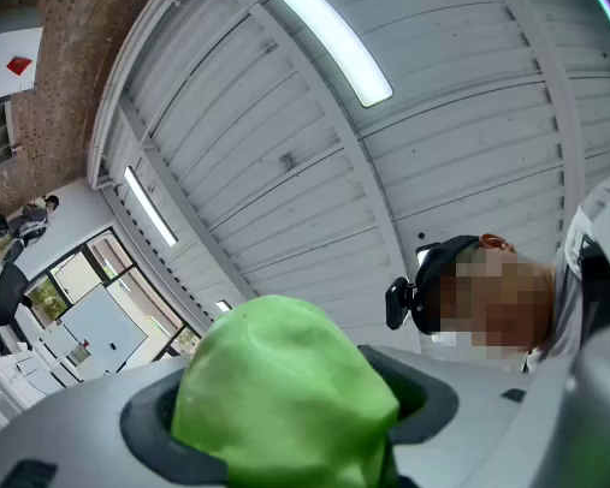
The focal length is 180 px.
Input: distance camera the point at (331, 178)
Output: approximately 1.52 m
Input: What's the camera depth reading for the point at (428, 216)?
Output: approximately 1.44 m
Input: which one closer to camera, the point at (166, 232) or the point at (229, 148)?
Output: the point at (229, 148)
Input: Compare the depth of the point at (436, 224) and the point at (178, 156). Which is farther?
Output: the point at (178, 156)
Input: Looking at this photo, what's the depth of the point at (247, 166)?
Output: approximately 1.65 m
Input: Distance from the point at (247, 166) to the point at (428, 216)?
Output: approximately 1.71 m
